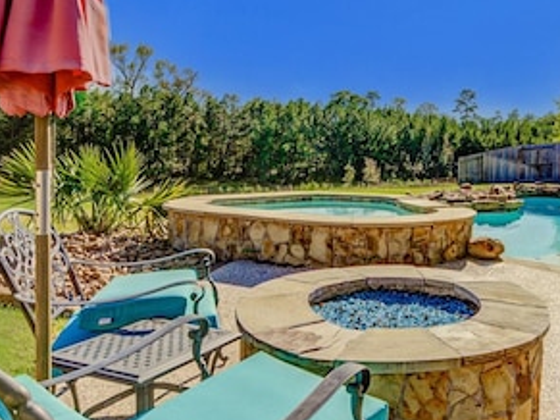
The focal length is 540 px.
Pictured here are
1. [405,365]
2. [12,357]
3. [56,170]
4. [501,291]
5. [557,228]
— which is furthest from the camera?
[557,228]

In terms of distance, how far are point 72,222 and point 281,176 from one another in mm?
11004

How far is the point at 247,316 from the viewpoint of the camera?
297 centimetres

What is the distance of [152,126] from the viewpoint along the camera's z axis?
19003mm

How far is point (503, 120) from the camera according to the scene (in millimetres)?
23871

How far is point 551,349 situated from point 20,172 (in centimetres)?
700

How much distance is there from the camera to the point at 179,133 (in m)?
19.4

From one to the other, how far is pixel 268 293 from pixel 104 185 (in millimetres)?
5349

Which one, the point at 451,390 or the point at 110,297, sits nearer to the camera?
the point at 451,390

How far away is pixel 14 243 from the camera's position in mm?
3867

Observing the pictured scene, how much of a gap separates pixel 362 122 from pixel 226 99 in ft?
16.5

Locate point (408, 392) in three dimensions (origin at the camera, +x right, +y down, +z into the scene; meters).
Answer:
(0.55, 0.77, 2.26)

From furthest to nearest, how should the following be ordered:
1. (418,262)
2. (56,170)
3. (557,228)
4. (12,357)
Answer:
(557,228) > (56,170) > (418,262) > (12,357)

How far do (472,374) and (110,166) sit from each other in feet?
25.6

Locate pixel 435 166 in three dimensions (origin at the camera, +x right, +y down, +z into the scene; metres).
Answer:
(6.49, -1.80, 21.68)

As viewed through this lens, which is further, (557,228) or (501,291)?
(557,228)

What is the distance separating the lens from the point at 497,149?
21.8 m

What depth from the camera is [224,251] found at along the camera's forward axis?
7.50 m

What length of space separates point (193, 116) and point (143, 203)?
37.9 feet

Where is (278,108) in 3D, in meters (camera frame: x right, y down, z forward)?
(0.07, -3.90, 21.32)

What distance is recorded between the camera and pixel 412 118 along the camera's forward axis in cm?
2140

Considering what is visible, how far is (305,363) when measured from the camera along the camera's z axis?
242cm

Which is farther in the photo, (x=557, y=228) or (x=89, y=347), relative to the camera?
(x=557, y=228)
